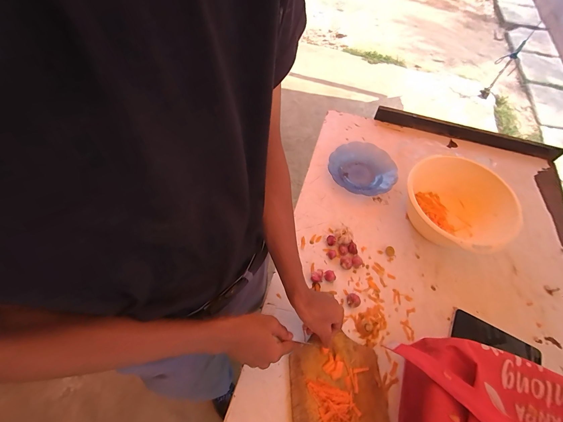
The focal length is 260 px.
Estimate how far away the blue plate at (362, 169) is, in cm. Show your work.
Edges: (327, 168), (397, 169)
True span ≈ 19.4 cm
Span in the image = sqrt((397 - 327)^2 + (169 - 168)^2) = 70 px
Distance = focal length * true span / span in the image = 260 * 19.4 / 70 = 72.1 cm
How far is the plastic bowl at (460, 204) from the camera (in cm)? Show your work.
Edges: (407, 206), (520, 206)
True span ≈ 27.7 cm
Span in the image = 520 - 407 = 113 px
Distance = focal length * true span / span in the image = 260 * 27.7 / 113 = 63.7 cm
